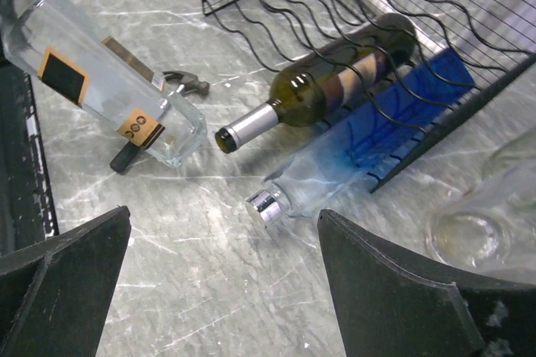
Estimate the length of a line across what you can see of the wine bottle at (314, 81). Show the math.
Actual size ≈ 7.0 cm
Edges: (300, 59), (332, 110)
Apparent size = √((332 − 300)² + (110 − 59)²) = 60 px
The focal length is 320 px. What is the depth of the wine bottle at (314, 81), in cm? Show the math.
Distance from the camera = focal length × actual size / apparent size = 320 × 7.0 / 60 = 37.3 cm
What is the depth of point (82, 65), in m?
0.293
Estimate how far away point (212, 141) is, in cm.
41.5
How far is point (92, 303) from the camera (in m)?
0.112
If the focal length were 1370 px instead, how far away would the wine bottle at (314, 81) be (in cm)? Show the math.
Distance from the camera = focal length × actual size / apparent size = 1370 × 7.0 / 60 = 159.8 cm
